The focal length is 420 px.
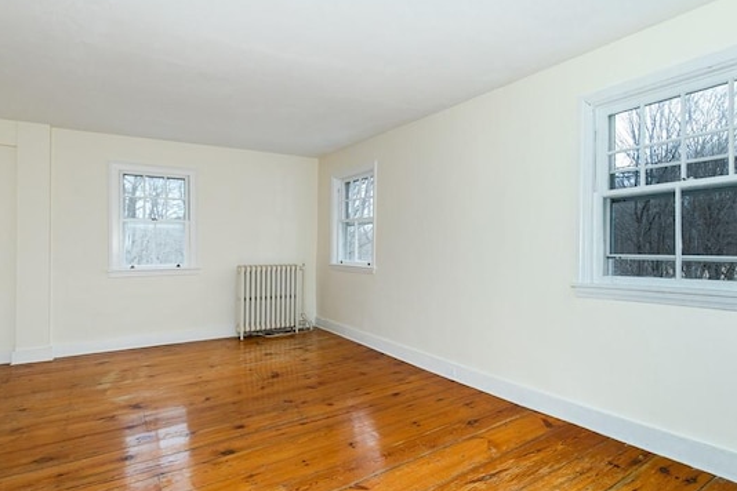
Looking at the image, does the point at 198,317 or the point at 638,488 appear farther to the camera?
the point at 198,317

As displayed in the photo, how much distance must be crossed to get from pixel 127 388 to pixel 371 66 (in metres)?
3.23

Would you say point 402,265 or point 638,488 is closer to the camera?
point 638,488

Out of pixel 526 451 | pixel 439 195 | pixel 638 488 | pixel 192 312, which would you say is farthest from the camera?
pixel 192 312

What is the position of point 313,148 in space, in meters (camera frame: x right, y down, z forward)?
(-0.69, -1.25, 5.45)

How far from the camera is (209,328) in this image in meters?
5.35

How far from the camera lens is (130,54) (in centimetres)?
280

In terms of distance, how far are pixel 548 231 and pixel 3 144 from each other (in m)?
5.11

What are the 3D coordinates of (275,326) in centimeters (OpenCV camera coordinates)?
(-122, 107, 551)

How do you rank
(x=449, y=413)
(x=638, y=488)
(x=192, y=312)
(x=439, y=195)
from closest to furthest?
(x=638, y=488)
(x=449, y=413)
(x=439, y=195)
(x=192, y=312)

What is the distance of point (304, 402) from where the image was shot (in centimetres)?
318

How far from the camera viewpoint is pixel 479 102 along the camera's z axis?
11.4 ft

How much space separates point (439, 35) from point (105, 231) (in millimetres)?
4193

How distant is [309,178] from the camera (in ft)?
19.9

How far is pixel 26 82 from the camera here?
3.28 m

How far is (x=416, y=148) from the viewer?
4194 mm

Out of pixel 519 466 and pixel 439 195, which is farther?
pixel 439 195

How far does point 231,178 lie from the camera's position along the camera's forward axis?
5.47 meters

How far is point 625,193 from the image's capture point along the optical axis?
2550mm

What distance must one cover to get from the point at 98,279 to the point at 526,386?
4.57 metres

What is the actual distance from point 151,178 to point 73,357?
7.00 ft

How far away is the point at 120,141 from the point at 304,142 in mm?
2036

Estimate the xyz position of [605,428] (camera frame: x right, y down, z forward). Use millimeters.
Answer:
(1488, 1149, 2532)
